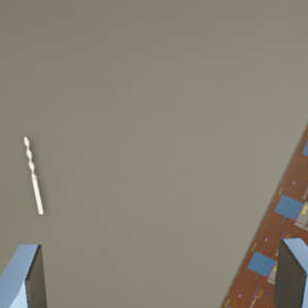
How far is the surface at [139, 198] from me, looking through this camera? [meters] About 0.342 m.
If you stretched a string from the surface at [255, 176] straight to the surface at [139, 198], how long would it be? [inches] Close to 3.7 in.
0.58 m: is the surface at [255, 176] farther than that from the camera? No.
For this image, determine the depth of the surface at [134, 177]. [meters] That's 0.342 m.
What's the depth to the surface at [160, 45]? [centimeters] The camera is 33.7 cm from the surface at [160, 45].
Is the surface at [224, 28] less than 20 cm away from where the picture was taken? No.
